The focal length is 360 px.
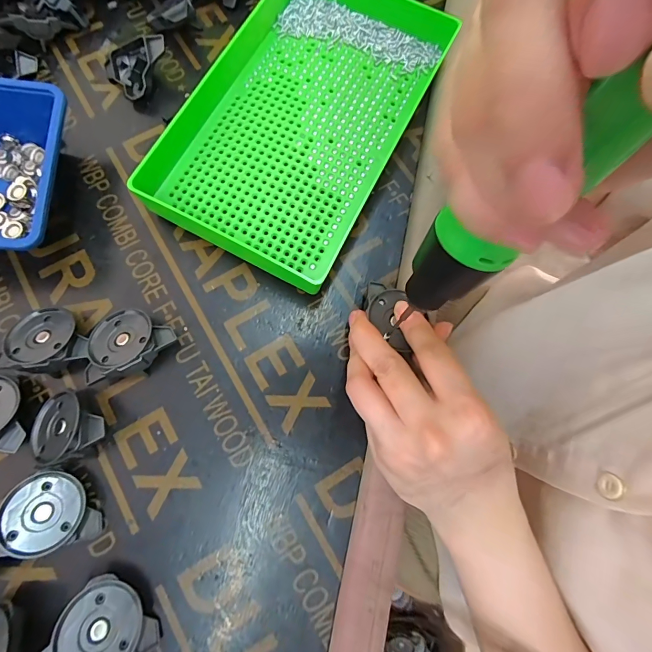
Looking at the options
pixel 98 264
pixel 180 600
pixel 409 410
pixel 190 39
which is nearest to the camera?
pixel 409 410

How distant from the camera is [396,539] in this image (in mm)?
232

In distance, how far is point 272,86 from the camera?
27.7 centimetres

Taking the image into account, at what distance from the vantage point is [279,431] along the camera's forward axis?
24.6 centimetres

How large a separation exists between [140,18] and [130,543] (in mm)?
421

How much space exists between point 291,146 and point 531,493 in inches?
11.93

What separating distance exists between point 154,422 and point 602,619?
0.882 ft

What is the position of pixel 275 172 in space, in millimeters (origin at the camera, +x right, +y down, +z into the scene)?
(-39, -117, 264)

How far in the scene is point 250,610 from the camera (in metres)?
0.226

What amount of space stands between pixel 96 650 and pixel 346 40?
0.446 metres

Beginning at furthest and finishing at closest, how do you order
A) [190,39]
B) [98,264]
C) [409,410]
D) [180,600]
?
[190,39] → [98,264] → [180,600] → [409,410]

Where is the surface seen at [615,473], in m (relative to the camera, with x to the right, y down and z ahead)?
(0.153, 0.077, 0.213)

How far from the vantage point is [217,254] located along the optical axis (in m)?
0.261

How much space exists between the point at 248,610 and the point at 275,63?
391mm

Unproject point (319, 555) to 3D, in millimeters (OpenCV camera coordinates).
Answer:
(-6, 142, 235)

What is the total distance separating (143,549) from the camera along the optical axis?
226 millimetres

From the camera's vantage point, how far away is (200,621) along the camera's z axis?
0.222 meters

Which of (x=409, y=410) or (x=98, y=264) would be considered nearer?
(x=409, y=410)

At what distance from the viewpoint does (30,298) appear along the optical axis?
0.787 feet

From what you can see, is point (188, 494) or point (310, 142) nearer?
point (188, 494)

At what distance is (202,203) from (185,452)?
0.175 m

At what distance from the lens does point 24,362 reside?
209 millimetres

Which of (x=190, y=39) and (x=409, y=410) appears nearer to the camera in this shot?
(x=409, y=410)
